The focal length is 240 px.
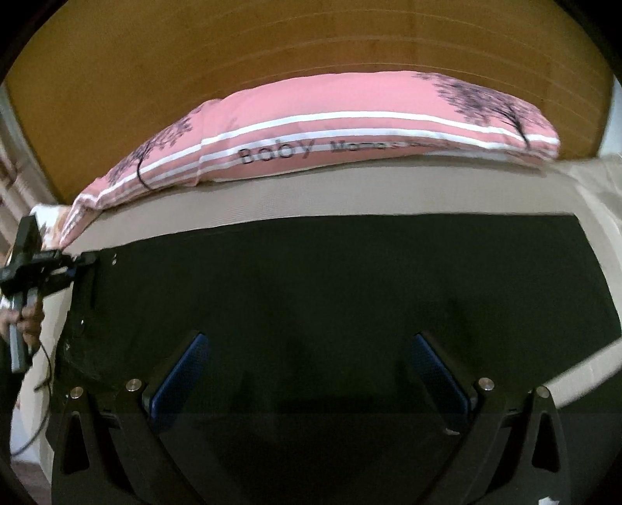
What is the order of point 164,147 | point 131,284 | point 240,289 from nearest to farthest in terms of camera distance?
point 240,289 → point 131,284 → point 164,147

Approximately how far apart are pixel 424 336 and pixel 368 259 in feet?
0.352

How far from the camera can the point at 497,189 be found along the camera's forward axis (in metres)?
0.227

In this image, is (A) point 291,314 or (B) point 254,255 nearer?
(A) point 291,314

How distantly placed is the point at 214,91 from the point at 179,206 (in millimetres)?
267

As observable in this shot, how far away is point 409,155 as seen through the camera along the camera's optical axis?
26.7cm

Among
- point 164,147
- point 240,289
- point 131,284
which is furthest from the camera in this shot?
point 164,147

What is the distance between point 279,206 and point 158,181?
0.234 meters

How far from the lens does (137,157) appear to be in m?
0.330

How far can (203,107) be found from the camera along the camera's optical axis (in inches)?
11.64

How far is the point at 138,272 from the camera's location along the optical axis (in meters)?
0.249

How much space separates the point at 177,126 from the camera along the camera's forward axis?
11.87 inches

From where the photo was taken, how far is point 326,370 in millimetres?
156

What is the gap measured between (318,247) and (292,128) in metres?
0.154

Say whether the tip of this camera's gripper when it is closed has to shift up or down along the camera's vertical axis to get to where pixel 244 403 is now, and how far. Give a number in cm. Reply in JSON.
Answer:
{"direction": "down", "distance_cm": 6.5}

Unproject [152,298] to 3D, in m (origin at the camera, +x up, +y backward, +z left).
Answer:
(-0.038, -0.222, 0.172)

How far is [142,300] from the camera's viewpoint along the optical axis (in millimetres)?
222

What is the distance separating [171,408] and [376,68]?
487 millimetres

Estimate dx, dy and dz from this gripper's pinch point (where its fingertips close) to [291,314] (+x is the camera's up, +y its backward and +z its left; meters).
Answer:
(-0.003, -0.057, 0.015)

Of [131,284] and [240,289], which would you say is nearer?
[240,289]

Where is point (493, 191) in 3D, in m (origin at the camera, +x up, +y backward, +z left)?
(0.091, -0.225, -0.232)

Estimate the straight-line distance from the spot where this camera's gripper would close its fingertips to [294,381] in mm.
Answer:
54

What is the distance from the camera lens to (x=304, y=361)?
162 mm

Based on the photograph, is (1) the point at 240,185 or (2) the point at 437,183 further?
(1) the point at 240,185

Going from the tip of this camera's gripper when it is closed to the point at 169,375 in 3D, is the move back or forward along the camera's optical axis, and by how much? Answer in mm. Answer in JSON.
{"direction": "back", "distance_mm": 54}

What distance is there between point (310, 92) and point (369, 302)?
0.267 m

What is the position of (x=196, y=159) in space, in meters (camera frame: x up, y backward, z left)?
(0.146, -0.288, 0.159)
